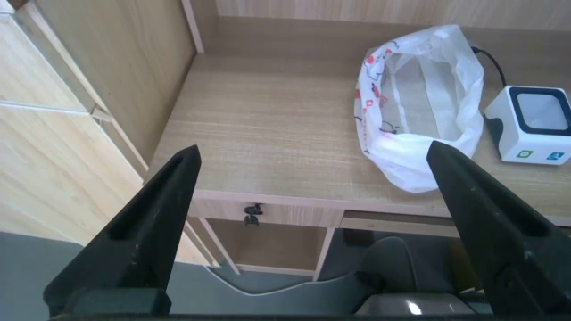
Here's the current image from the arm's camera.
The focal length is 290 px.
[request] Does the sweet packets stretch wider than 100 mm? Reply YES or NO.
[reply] not in the image
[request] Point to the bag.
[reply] (419, 98)
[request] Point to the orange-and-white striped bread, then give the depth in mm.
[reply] not in the image
